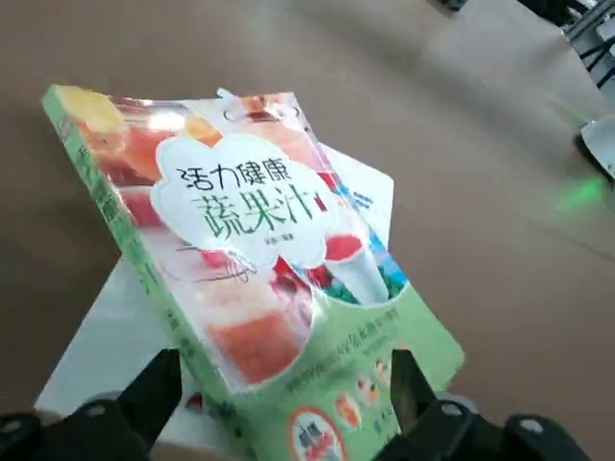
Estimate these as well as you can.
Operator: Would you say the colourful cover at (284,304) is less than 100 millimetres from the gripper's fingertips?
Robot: yes
